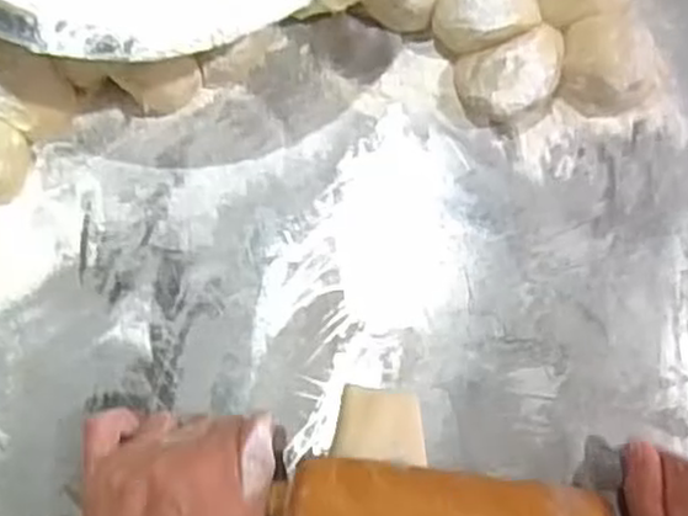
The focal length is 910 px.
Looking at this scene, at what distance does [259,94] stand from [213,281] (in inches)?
4.51

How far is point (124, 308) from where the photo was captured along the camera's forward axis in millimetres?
537

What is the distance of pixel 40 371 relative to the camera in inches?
21.07

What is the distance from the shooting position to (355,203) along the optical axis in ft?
1.774

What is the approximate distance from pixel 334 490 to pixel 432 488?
5.2 cm

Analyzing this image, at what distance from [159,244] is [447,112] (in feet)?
0.614

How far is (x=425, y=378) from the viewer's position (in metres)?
0.525

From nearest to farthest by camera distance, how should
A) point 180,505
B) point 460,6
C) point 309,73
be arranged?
point 180,505
point 460,6
point 309,73

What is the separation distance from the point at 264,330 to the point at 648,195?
242 millimetres

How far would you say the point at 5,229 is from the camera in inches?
21.49

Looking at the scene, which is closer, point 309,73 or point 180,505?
point 180,505

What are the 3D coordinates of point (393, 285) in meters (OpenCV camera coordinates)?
(0.030, 0.016, 0.536)

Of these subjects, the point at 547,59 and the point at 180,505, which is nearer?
the point at 180,505

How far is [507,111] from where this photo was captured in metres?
0.503

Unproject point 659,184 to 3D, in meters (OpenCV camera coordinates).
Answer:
(0.189, -0.044, 0.532)

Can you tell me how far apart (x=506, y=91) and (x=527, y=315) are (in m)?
0.130

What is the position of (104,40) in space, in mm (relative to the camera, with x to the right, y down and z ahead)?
(-108, -99, 427)

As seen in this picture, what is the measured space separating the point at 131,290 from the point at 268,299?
8.0 centimetres

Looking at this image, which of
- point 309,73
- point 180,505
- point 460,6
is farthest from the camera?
point 309,73

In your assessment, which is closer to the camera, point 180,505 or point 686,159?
point 180,505

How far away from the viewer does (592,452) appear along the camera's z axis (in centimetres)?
51.0

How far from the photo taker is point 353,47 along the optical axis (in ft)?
1.804

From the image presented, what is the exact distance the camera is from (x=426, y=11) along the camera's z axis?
0.516m
